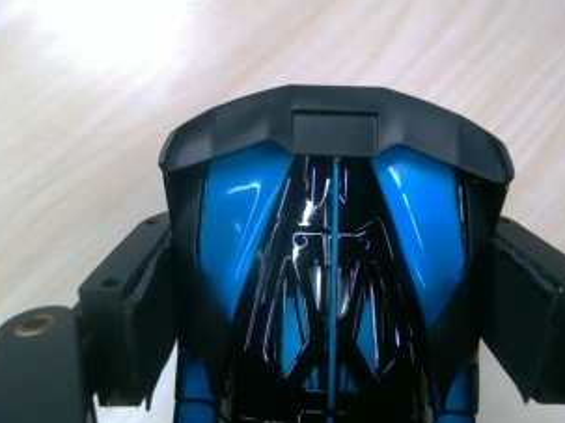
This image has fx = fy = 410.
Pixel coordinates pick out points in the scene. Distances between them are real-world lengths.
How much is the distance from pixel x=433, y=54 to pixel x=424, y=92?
2.1 cm

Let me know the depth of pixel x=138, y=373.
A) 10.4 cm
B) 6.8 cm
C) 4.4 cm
B

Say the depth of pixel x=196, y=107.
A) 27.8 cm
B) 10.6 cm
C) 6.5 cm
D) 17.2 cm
D

